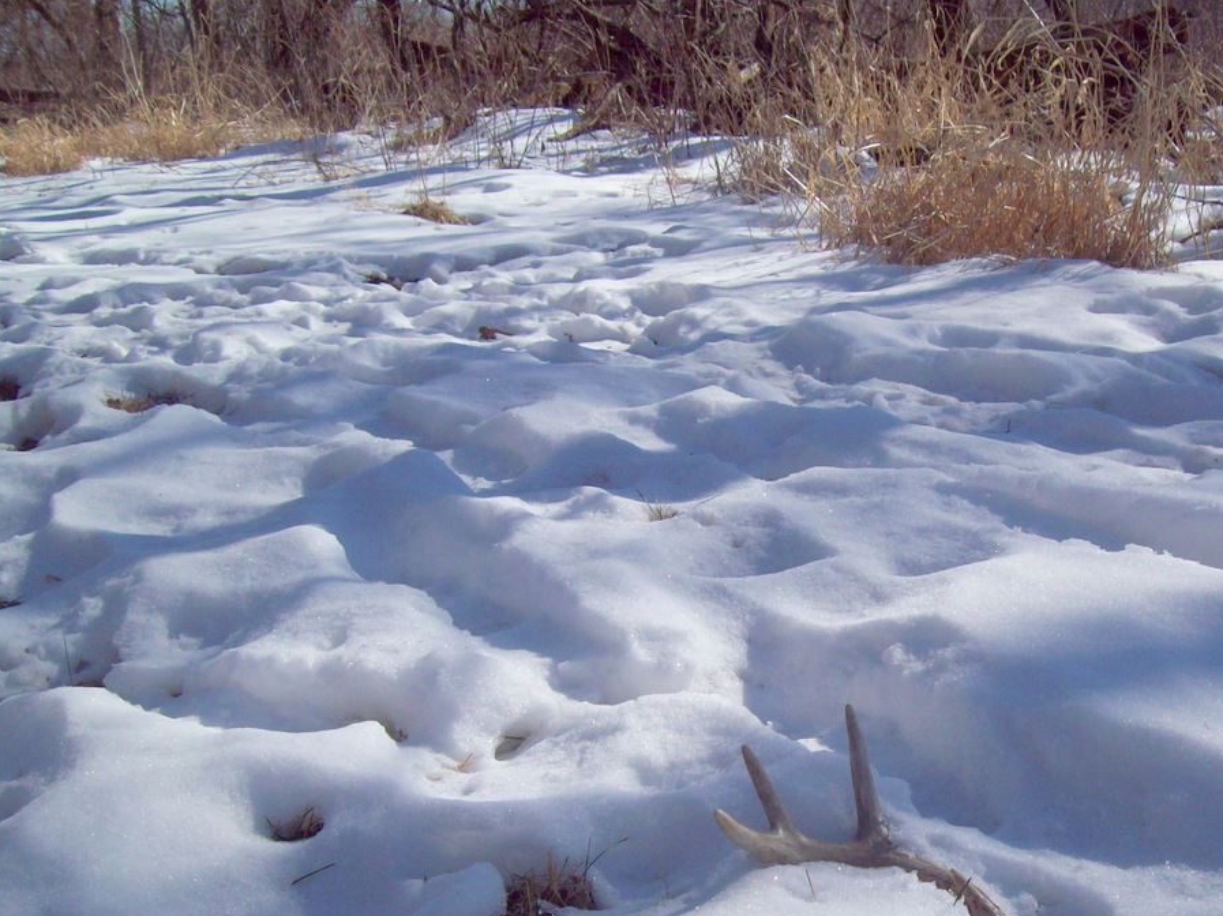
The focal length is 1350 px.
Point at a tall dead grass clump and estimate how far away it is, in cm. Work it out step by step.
Pixel: (980, 150)
Endpoints: (732, 160), (1181, 143)
Apparent size = sqrt((1181 - 732)**2 + (160 - 143)**2) = 449 px
Physical size ~ 150.0 cm
Depth = focal length * physical size / apparent size = 1350 * 150.0 / 449 = 451.0 cm
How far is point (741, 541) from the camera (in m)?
2.431
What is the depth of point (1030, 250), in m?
4.295
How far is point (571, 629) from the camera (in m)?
2.160
